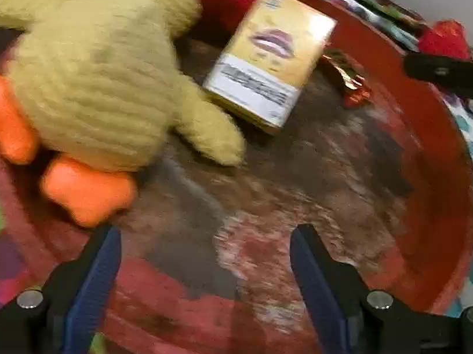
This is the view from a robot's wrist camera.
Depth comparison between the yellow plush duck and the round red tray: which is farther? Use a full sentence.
Of the pair the yellow plush duck and the round red tray, the one farther out is the round red tray.
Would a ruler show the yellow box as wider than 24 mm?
Yes
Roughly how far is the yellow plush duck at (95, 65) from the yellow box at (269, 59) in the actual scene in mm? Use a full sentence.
Going straight from the yellow plush duck to the yellow box covers 114 mm.
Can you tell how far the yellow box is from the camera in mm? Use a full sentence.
The camera is separated from the yellow box by 213 mm.
